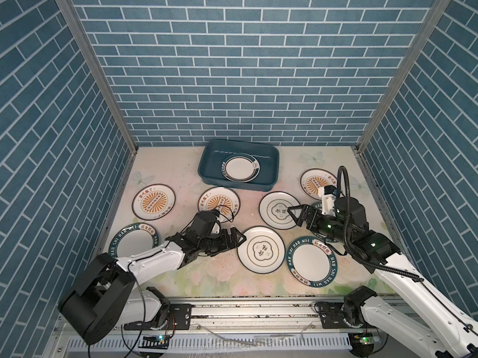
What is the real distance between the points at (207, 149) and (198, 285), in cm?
59.9
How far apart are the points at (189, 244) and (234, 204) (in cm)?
38.7
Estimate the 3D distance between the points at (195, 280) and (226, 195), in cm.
35.8
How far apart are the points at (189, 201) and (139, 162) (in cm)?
37.7
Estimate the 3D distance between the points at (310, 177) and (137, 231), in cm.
78.0
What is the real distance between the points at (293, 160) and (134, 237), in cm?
80.2
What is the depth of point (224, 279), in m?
0.830
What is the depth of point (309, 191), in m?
1.066
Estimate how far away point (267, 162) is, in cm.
117.2
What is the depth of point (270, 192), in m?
1.054
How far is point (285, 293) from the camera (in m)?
0.802
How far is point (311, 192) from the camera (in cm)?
106.1
